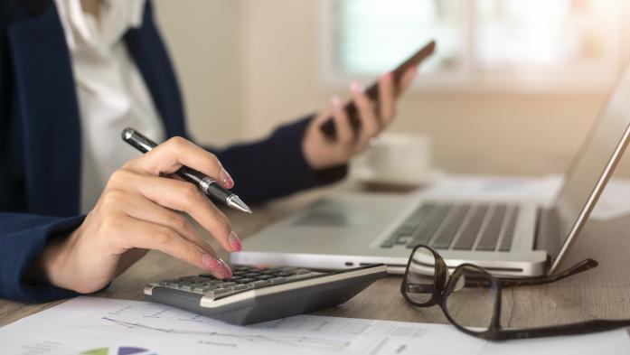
The width of the silver pen is 0.01m.
The width of the white coffee cup is 0.10m.
Looking through the camera, the calculator is about 0.87m away.
The maximum extent of the white saucer is roughly 0.12m.
The real-world length of the calculator comes to approximately 0.18m.
Tip to tip, the smartphone measures about 0.17m.
Checking the white saucer against the silver pen, the one with less depth is the silver pen.
